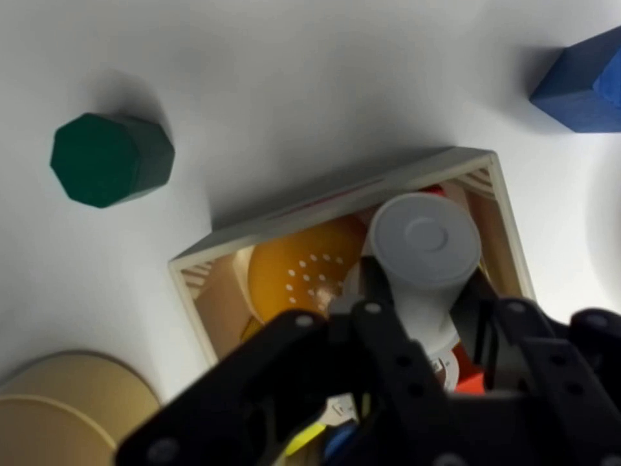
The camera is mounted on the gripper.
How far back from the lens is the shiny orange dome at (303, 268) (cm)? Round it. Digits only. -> 22
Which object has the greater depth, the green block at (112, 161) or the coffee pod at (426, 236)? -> green block
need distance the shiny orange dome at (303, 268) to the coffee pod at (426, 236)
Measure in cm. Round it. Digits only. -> 8
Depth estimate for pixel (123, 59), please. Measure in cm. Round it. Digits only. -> 23
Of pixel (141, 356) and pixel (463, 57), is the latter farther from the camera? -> no
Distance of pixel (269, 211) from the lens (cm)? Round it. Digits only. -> 24
